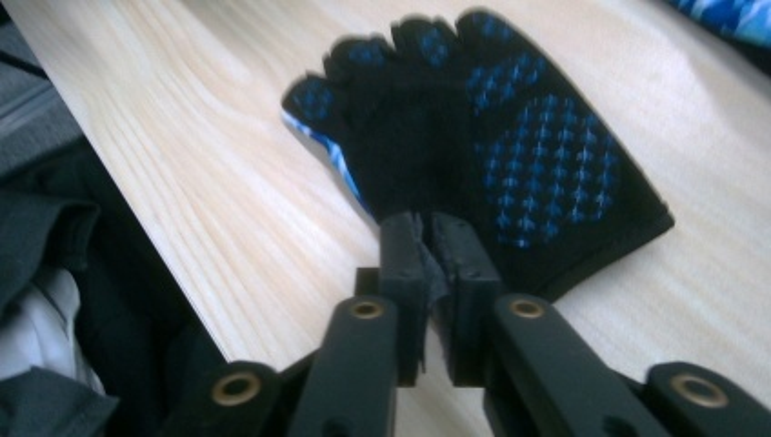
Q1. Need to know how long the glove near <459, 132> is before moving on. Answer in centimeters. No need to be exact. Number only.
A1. 11

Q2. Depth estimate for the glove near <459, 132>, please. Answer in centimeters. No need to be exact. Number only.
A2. 13

